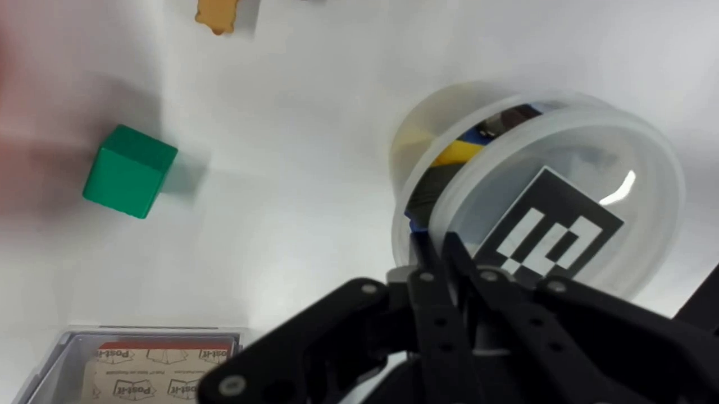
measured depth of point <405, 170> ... 24 cm
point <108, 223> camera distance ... 23 cm
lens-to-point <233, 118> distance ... 22 cm
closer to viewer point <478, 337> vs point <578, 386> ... point <578, 386>
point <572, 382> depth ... 8 cm
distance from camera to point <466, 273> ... 13 cm
